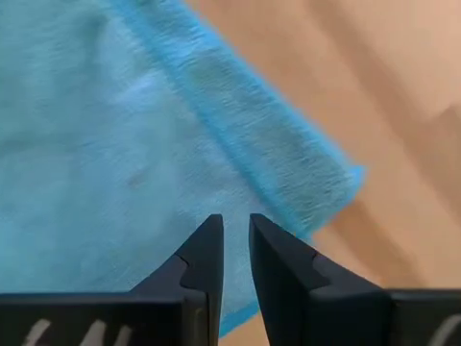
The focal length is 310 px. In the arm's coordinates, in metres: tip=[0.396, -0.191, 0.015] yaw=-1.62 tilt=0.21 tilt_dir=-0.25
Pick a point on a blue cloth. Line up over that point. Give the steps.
Blue cloth: at (93, 130)
Going straight down, the gripper lands at: (230, 211)
Error right in the picture ≈ -0.054 m
Error up in the picture ≈ 0.033 m
Picture right, in the arm's axes = (cos(yaw), sin(yaw)) = (cos(-1.62), sin(-1.62)) = (-0.049, -0.999)
Picture up, in the arm's axes = (-sin(yaw), cos(yaw)) = (0.999, -0.049)
Move = error right × picture right + error up × picture up = -0.054 × (-0.049, -0.999) + 0.033 × (0.999, -0.049) = (0.036, 0.052) m
New position = tip + move = (0.396, -0.191) + (0.036, 0.052) = (0.432, -0.139) m
Length of the move = √(0.036² + 0.052²) = 0.063 m
Lined up before moving (within 0.02 m)? 0.063 ≥ 0.02, so no
